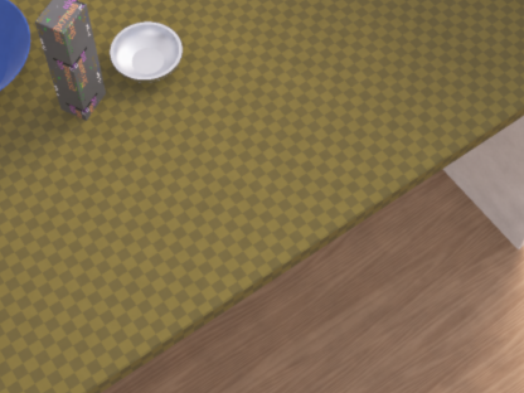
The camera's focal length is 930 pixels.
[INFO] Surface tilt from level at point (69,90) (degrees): 90
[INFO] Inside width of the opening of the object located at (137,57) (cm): 8
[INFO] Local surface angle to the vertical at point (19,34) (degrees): 38
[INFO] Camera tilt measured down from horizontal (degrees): 62
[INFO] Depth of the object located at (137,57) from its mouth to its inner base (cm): 2
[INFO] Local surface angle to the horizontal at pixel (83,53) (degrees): 90
